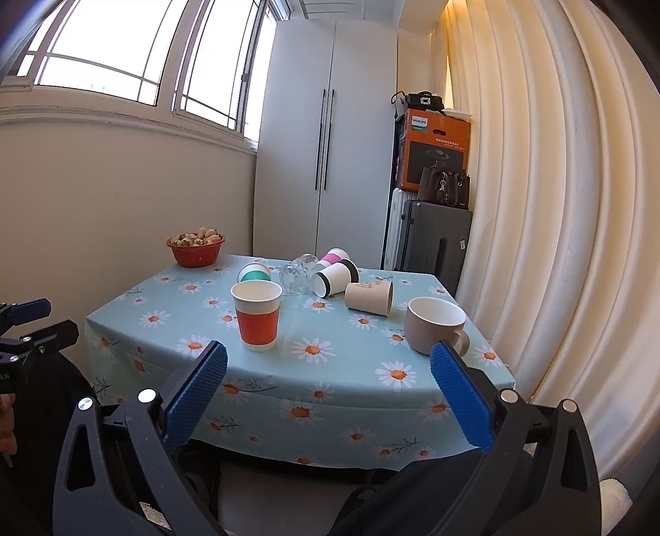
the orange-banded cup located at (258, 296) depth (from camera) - 355 mm
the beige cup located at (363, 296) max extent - 94 mm
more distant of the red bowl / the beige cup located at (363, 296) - the red bowl
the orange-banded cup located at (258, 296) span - 110 mm
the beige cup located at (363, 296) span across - 57 mm
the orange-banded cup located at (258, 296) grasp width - 59 mm
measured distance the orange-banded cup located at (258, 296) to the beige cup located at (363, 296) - 217 mm
